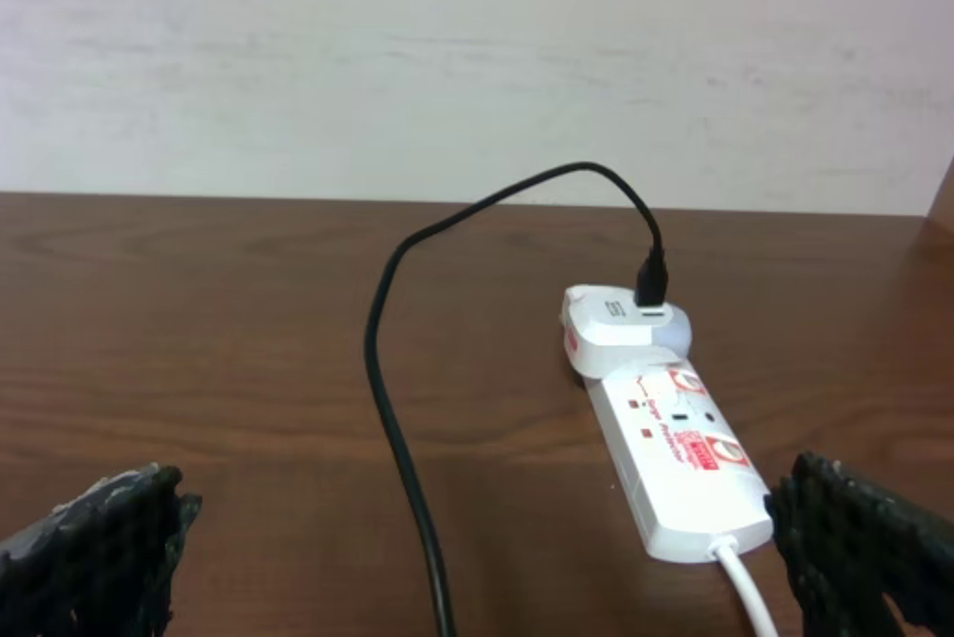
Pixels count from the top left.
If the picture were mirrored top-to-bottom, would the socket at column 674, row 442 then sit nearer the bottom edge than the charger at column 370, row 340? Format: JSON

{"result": "no"}

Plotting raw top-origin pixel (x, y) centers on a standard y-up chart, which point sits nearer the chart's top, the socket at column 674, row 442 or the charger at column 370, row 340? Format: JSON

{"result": "the socket"}

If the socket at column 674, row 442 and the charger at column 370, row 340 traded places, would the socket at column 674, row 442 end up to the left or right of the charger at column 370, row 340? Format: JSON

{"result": "left"}

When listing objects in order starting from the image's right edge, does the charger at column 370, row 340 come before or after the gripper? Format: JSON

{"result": "after"}

